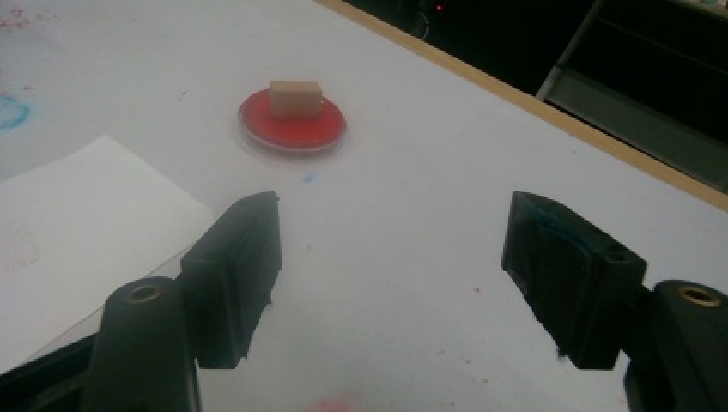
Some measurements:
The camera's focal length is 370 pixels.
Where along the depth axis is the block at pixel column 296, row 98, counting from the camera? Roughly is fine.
26 cm

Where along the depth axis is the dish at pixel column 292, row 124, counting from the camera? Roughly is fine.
27 cm

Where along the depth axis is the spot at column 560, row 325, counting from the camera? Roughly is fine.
8 cm

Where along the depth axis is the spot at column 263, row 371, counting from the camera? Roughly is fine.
16 cm

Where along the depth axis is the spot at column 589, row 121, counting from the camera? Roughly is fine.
151 cm

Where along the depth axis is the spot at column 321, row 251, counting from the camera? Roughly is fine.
22 cm

